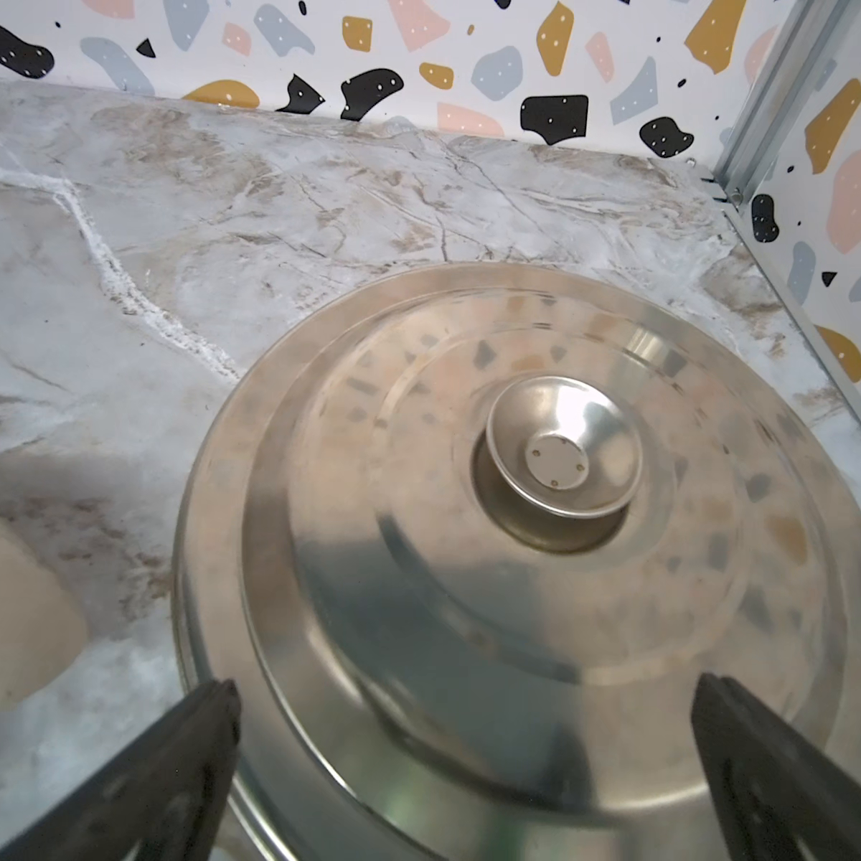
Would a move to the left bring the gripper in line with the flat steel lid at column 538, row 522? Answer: no
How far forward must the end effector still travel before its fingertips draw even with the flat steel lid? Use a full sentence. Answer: To be level with the flat steel lid, the gripper must still advance 2.7 in.
